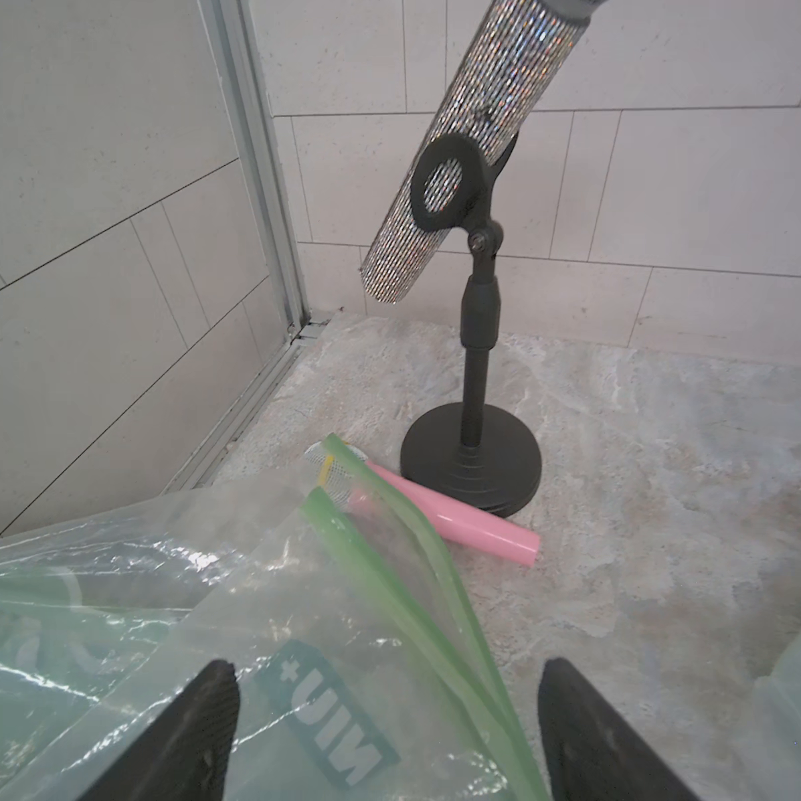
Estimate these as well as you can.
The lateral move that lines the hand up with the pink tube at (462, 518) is 48 mm to the right.
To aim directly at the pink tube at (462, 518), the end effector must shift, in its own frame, down.
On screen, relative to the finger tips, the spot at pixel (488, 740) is lower.
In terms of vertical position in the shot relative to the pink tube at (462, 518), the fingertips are further down.
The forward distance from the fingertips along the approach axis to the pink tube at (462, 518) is 180 mm.
